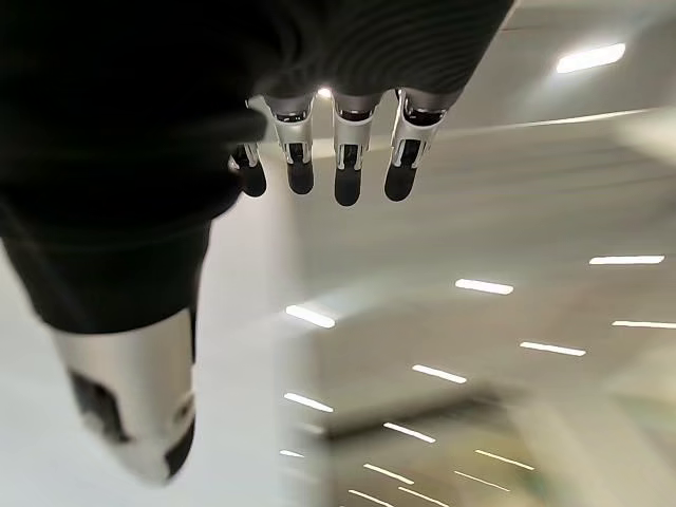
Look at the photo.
- camera range to the spot at (183, 351): 3 inches.
- estimated depth of the spot at (359, 75): 4 inches.
- Distance (the spot at (354, 144), the spot at (163, 301)): 5 inches.
